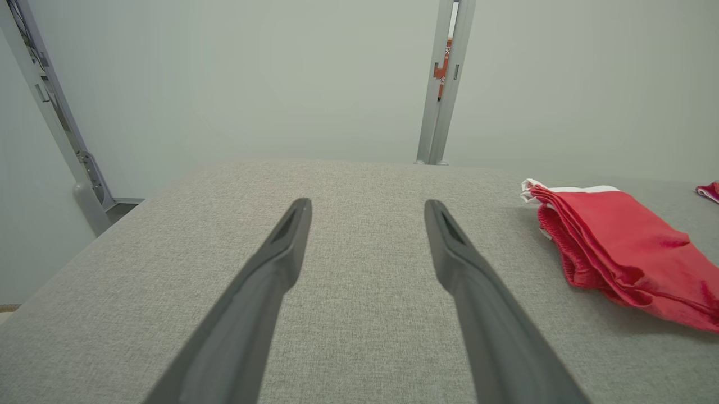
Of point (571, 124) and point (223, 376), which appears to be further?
point (571, 124)

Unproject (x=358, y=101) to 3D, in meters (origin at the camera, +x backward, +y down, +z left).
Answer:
(-0.715, -0.234, 0.008)

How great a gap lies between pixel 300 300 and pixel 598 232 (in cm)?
27.2

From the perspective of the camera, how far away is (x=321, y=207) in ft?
1.095

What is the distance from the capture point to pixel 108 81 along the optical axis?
0.683m

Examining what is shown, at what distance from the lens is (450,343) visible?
198 mm

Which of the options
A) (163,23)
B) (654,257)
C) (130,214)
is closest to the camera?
(654,257)

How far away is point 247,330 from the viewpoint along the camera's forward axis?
0.198 feet

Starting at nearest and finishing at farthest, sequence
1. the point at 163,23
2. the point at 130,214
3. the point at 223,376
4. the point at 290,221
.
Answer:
1. the point at 223,376
2. the point at 290,221
3. the point at 130,214
4. the point at 163,23

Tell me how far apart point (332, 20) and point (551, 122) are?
2.062ft

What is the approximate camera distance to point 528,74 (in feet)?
2.217

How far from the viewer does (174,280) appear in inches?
9.39

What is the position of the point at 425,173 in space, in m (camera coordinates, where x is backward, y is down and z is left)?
(-0.429, -0.028, -0.100)

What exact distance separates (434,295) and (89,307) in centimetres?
29.0

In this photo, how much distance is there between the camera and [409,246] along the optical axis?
277 millimetres

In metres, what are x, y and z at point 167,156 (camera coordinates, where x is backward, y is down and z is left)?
(-0.793, -0.102, 0.575)

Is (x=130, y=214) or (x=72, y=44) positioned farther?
(x=72, y=44)

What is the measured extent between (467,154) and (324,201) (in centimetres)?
57.8

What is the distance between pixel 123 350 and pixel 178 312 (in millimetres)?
41

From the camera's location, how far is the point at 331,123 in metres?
0.745

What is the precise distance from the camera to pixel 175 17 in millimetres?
615

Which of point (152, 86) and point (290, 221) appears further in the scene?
point (152, 86)

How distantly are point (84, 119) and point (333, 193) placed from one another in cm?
85.4
